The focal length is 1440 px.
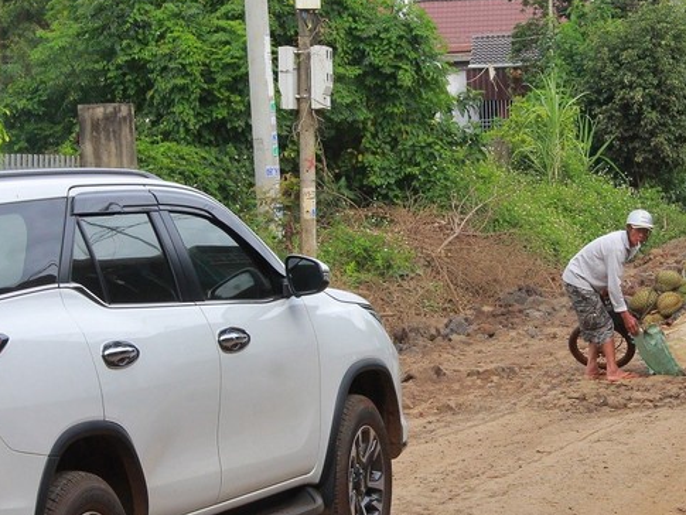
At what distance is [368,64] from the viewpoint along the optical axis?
20761mm

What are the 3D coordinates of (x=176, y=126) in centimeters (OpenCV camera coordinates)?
(-225, -177, 1968)

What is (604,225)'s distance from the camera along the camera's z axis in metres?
25.5

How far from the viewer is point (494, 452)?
1074 centimetres

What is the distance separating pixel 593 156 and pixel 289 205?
1112cm

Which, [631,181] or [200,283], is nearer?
[200,283]

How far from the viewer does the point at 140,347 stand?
5.79 m

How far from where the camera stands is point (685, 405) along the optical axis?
12.3 metres

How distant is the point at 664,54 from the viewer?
2882 cm

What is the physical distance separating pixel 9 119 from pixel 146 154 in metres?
4.55

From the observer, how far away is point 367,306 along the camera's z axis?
26.0 feet

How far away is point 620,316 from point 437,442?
3.08 m

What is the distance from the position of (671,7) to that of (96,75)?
14.3 m

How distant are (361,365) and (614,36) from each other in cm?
2308

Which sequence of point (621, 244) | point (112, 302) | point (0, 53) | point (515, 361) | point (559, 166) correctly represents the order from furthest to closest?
point (0, 53) > point (559, 166) > point (515, 361) > point (621, 244) > point (112, 302)

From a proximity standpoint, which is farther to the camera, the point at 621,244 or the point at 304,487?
the point at 621,244

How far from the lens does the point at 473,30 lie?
61.9 m

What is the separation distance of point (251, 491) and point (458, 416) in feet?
20.5

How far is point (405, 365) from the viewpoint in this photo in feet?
51.5

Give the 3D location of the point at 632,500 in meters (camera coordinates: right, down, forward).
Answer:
(1.81, 1.52, 8.91)

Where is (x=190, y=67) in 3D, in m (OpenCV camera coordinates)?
(-2.03, -2.54, 19.40)

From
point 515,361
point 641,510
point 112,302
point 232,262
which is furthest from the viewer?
point 515,361

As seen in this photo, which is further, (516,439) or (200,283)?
(516,439)
